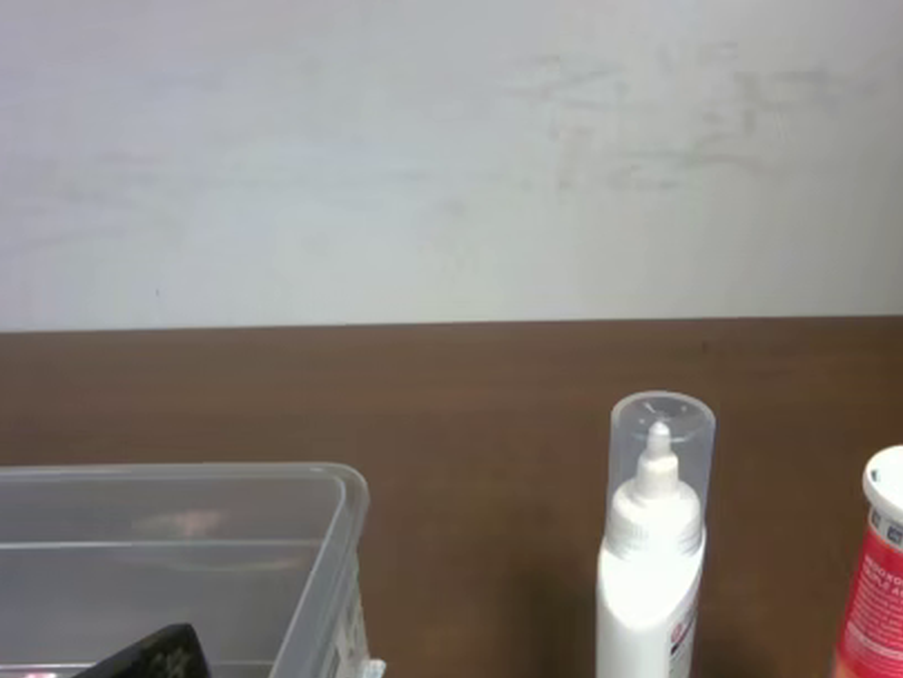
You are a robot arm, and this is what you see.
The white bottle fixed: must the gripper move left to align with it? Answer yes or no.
No
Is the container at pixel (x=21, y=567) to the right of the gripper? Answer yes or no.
No
